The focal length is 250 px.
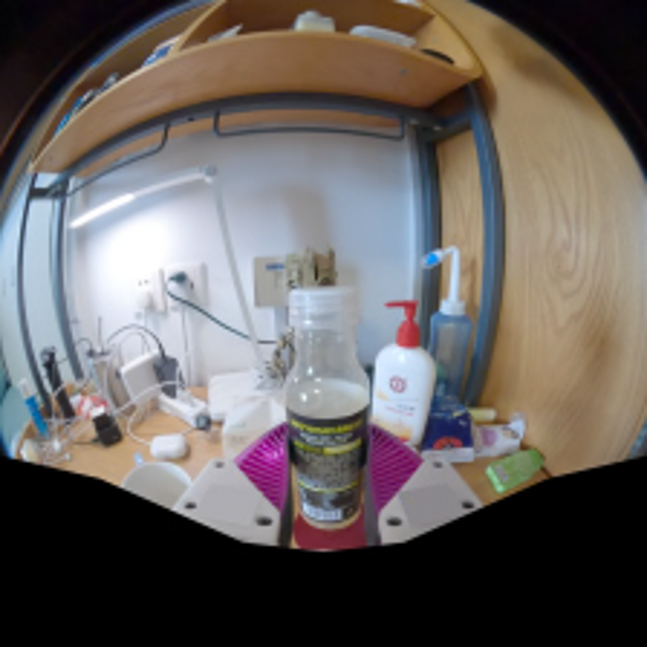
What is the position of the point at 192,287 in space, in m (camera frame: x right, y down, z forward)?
(-0.250, -0.065, 0.425)

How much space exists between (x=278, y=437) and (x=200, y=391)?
0.425 meters

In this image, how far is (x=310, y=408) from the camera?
0.331 ft

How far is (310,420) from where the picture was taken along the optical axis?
10.0 cm

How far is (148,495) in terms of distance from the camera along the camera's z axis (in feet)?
0.490

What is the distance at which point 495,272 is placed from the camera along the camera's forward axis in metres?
0.294

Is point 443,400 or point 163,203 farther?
point 163,203

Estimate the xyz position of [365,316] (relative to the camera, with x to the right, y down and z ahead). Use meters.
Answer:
(0.083, -0.012, 0.515)

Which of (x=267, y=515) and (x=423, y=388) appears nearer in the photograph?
(x=267, y=515)

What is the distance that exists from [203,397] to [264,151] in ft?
1.606

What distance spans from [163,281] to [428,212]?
0.532 meters

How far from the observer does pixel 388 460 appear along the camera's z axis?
0.097 metres

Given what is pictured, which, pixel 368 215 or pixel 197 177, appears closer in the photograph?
pixel 197 177

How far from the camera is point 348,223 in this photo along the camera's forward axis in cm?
45.8

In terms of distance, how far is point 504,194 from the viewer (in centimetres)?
26.5

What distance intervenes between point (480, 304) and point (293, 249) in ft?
1.102

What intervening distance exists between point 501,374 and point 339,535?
12.61 inches

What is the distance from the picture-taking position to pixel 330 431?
0.328 ft

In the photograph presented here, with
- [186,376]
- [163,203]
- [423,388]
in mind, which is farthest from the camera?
[186,376]

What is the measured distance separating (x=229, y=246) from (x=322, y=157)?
252 mm

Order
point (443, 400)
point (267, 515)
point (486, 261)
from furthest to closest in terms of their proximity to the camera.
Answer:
1. point (443, 400)
2. point (486, 261)
3. point (267, 515)

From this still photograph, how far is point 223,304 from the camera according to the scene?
0.451m

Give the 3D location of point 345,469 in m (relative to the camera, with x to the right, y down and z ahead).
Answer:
(0.010, 0.072, 0.108)
